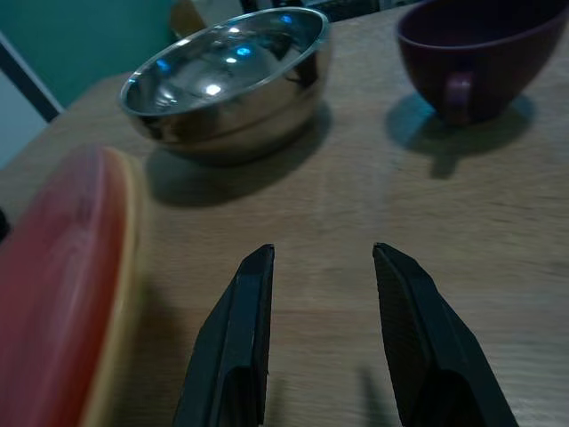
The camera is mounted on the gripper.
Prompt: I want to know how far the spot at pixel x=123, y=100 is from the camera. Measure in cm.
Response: 28.0 centimeters

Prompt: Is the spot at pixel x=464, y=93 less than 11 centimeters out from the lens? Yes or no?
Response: no

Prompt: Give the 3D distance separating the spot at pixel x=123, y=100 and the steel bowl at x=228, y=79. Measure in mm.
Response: 101 millimeters

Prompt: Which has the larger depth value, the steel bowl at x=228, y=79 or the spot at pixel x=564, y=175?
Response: the steel bowl at x=228, y=79

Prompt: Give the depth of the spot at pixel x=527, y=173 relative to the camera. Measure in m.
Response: 0.203 meters

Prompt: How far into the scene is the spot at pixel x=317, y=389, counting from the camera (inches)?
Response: 6.2 inches

